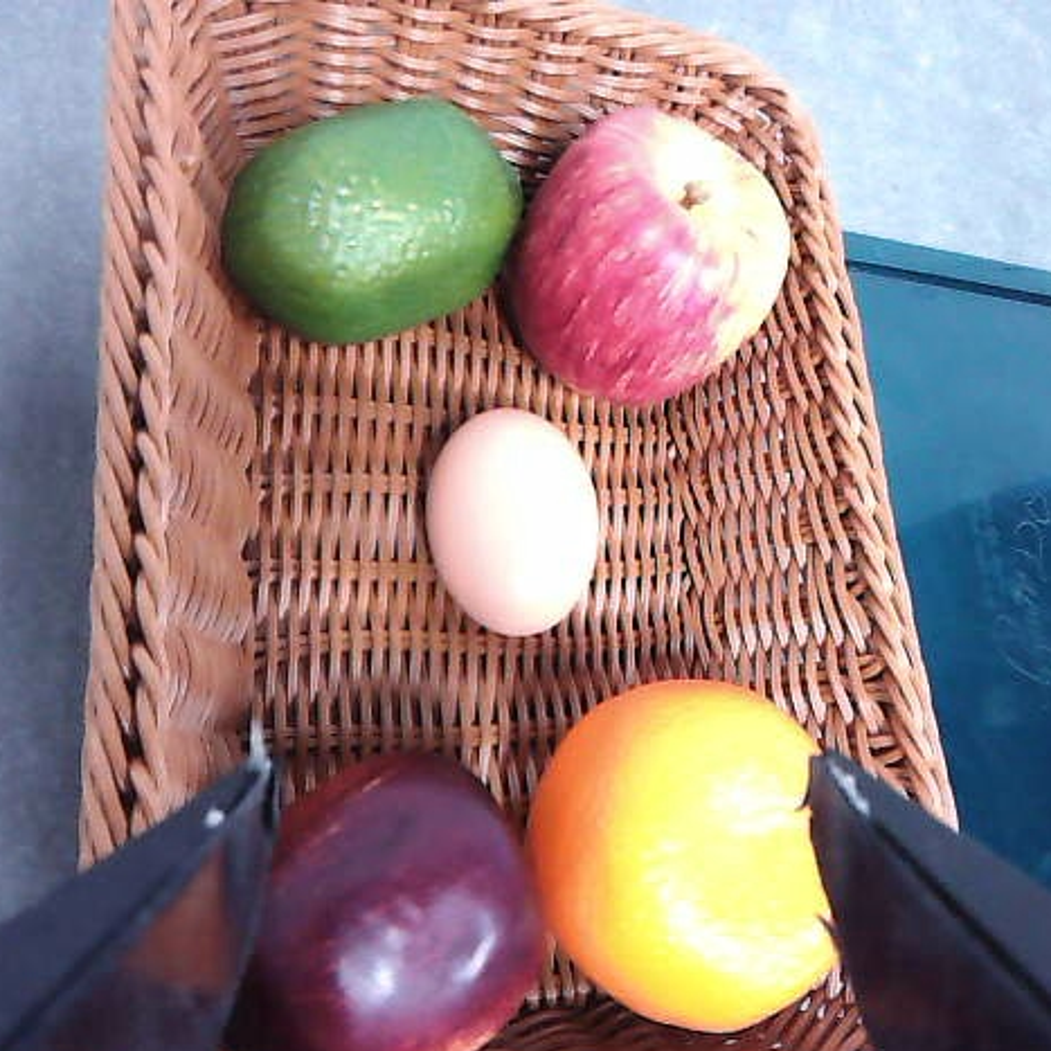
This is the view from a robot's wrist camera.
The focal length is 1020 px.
farther item, the egg vs the basket: egg
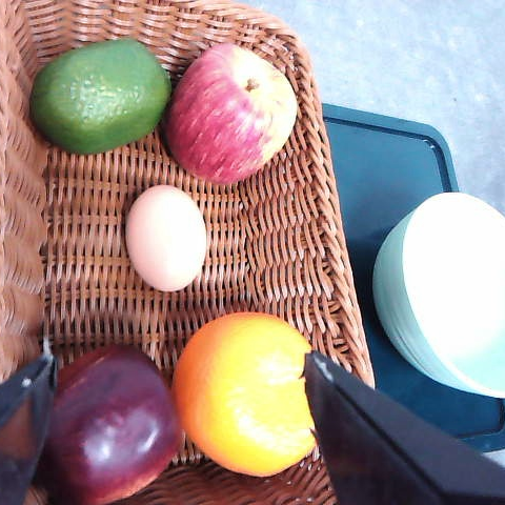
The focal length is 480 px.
farther item, the dark red fruit at (x=110, y=424) vs the green fruit at (x=100, y=95): green fruit
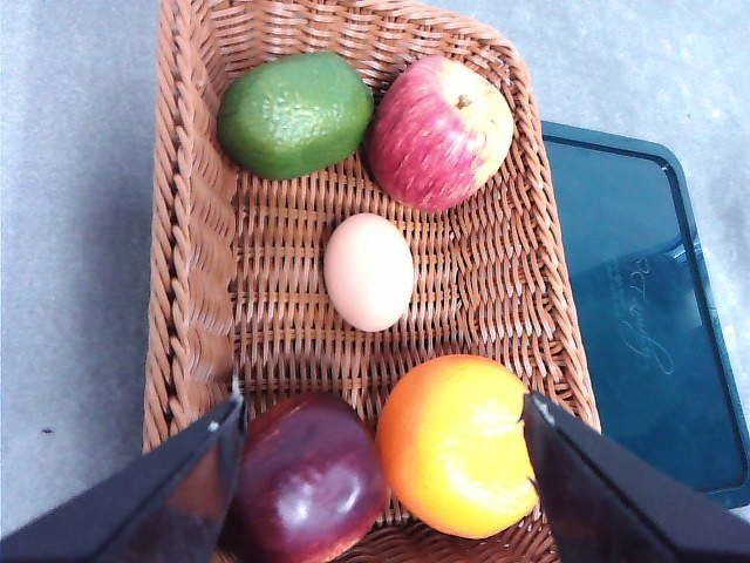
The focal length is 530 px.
farther item, the dark red fruit at (x=308, y=479) vs the green fruit at (x=295, y=114): green fruit
